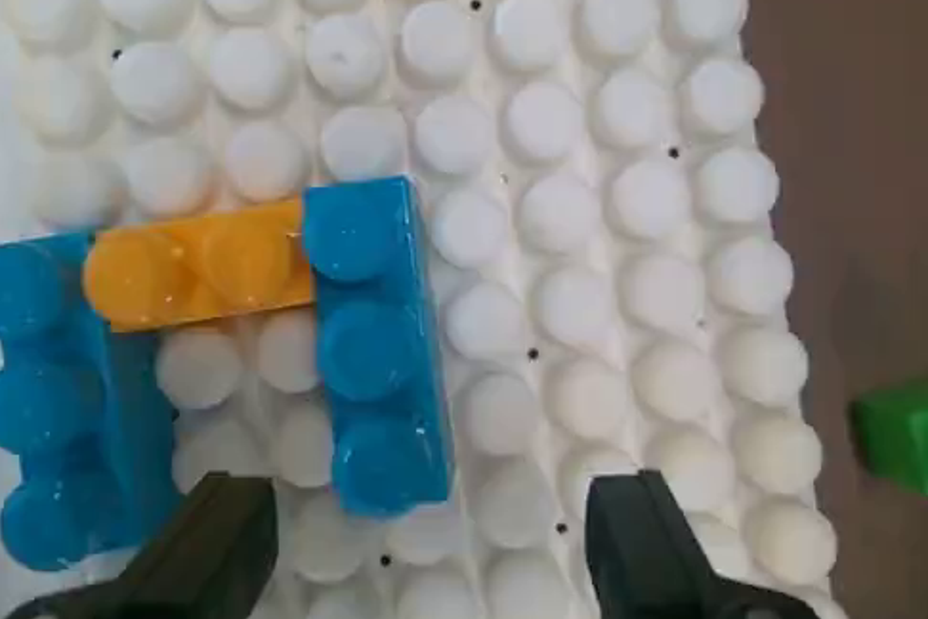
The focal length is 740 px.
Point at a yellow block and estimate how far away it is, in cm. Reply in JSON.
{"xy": [203, 270], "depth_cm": 19.7}
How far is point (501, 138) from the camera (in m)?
0.252
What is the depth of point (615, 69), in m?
0.257
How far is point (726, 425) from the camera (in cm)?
26.0
